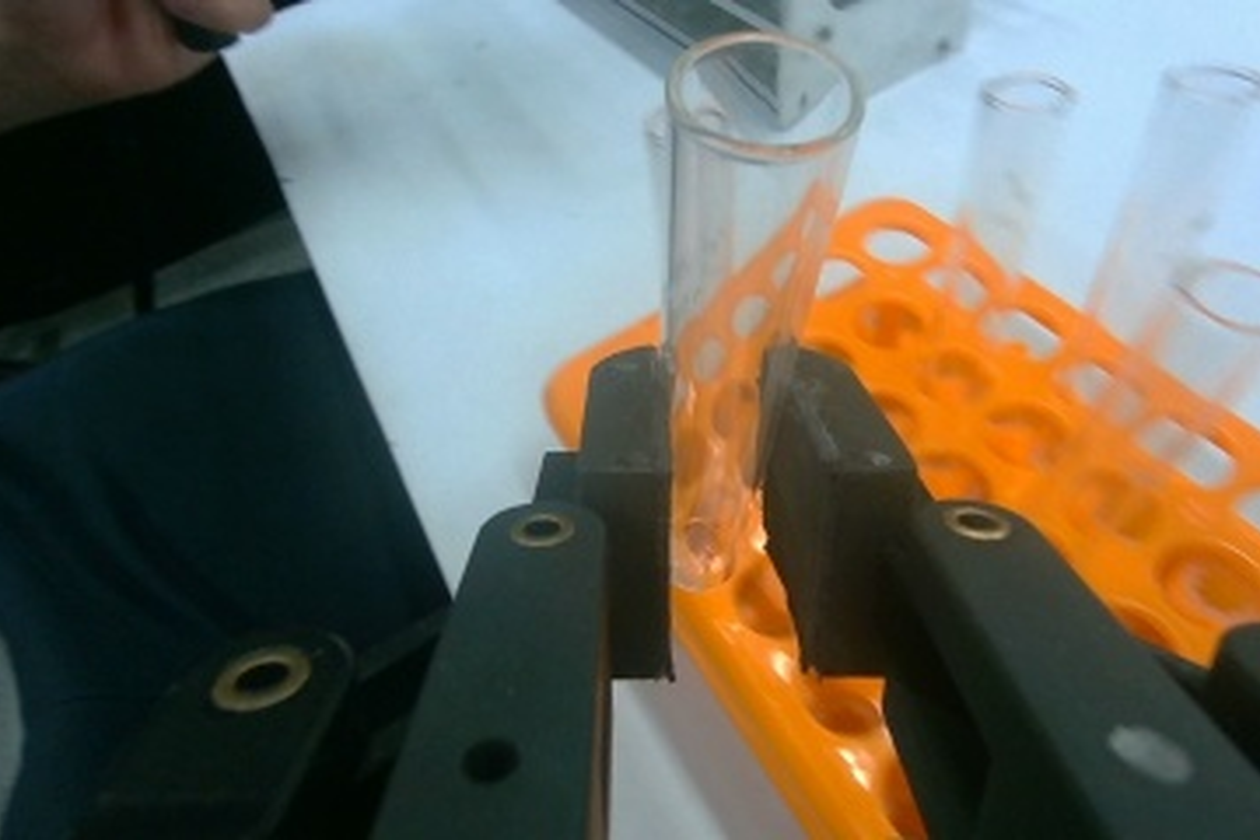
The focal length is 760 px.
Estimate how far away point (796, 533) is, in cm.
8.6
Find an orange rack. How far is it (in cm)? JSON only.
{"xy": [1258, 544], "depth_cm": 14.5}
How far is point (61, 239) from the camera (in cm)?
125.7
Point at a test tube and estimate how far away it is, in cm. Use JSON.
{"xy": [1209, 96], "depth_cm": 12.5}
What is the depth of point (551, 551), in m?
0.070
